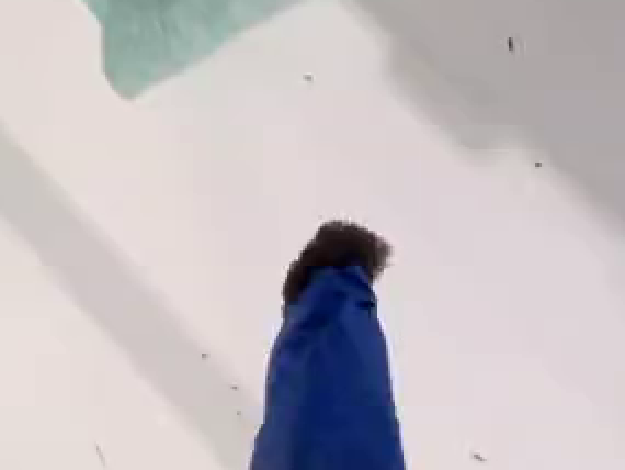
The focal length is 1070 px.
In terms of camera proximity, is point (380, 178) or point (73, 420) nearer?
point (380, 178)

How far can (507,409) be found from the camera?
0.259m

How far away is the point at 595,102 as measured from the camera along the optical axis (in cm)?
22.0

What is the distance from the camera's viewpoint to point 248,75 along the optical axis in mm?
263

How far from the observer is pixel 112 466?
0.363 metres

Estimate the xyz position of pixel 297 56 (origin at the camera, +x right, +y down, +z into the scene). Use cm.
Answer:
(-0.4, -4.1, 25.3)

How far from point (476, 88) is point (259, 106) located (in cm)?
5.7

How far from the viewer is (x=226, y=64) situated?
26.6 cm

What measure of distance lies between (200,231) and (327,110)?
57 millimetres

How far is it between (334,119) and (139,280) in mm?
91

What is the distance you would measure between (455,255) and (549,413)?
44 mm

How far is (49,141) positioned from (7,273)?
0.058 metres

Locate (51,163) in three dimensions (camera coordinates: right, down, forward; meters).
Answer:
(-0.077, -0.021, 0.318)

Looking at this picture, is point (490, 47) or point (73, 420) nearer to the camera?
point (490, 47)

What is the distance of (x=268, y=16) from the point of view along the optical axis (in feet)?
0.831

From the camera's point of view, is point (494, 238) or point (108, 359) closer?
point (494, 238)

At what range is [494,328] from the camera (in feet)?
0.828

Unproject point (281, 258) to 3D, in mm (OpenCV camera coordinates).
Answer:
(-8, 6, 279)

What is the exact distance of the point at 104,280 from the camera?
32.4 cm

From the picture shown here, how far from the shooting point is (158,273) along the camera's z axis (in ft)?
1.009

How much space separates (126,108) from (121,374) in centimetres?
9.2
